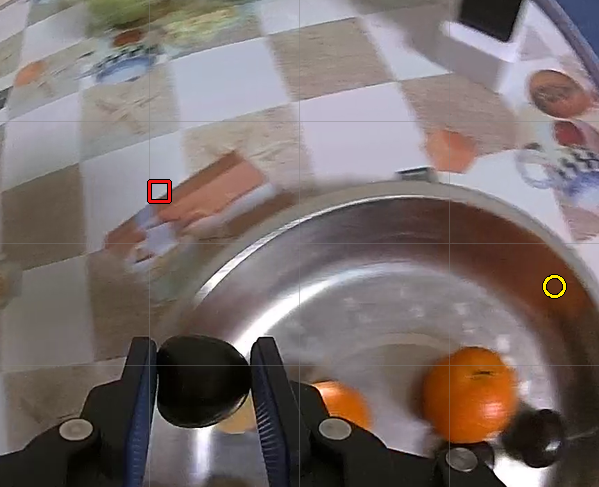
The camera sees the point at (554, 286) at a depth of 0.18 m.
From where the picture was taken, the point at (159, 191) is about 0.23 m away.
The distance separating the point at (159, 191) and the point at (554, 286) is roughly 0.21 m.
